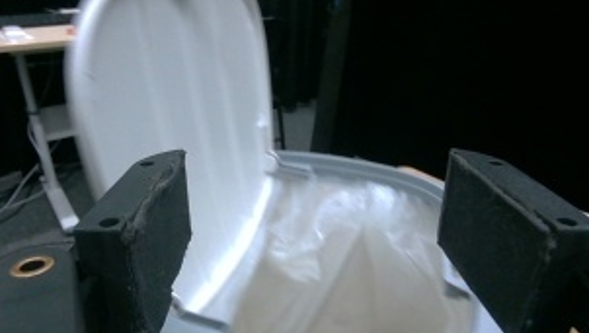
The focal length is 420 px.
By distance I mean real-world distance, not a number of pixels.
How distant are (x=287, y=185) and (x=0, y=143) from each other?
2.17 meters

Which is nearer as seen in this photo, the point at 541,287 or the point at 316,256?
the point at 541,287

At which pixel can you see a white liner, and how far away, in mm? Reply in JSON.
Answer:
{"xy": [340, 258], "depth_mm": 300}

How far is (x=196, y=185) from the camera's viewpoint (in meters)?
0.22

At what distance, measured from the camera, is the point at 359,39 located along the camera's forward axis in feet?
5.37

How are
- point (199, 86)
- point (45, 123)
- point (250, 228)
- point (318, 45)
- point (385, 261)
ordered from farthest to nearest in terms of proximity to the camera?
1. point (318, 45)
2. point (45, 123)
3. point (385, 261)
4. point (250, 228)
5. point (199, 86)

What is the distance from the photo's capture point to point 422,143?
155.2 centimetres

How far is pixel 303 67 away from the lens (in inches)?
108.16

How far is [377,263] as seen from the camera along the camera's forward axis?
29.4 centimetres

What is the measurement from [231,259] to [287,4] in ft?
7.85

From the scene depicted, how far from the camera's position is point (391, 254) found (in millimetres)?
287

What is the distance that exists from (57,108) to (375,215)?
194.2cm

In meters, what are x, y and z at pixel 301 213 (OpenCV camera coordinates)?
(0.005, 0.034, 0.302)

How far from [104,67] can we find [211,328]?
108mm

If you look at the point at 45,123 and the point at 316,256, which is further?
the point at 45,123

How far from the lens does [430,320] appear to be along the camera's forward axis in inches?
10.82

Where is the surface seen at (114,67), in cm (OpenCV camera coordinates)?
(-6.4, -3.5, 15.2)

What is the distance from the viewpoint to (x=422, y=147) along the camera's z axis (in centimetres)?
155.7
